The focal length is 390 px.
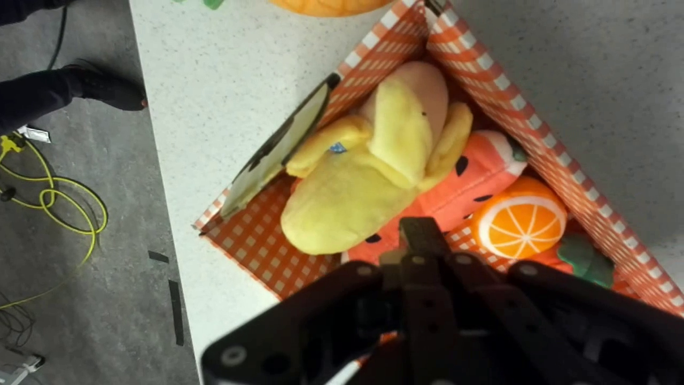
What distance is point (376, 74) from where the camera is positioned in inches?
7.12

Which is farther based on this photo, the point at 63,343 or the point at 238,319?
the point at 63,343

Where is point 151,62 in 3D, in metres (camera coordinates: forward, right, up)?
(0.291, -0.143, 0.098)

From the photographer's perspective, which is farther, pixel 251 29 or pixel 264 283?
pixel 251 29

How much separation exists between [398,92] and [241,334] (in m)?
0.12

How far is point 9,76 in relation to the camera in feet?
4.67

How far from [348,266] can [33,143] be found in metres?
1.92

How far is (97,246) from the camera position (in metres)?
1.81

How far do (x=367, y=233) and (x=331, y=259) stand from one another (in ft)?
0.25

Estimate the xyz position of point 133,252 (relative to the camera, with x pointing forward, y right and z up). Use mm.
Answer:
(1772, -952, -266)

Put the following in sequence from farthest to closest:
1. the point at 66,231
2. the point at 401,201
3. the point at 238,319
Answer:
the point at 66,231
the point at 238,319
the point at 401,201

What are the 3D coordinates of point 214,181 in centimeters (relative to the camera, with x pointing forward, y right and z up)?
(33.7, -11.1, 1.0)

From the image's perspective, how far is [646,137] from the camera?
240 mm

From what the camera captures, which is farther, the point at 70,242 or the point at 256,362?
the point at 70,242

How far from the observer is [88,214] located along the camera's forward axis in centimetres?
170.7

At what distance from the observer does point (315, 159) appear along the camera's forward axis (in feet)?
0.64

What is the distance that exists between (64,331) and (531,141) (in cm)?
282.4

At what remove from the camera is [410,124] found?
168 millimetres

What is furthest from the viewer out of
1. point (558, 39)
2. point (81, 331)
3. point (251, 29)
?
point (81, 331)

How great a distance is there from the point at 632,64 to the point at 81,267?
7.470 ft

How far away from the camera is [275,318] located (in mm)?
98

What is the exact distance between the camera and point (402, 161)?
17.6 cm

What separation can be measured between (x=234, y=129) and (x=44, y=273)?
7.504ft
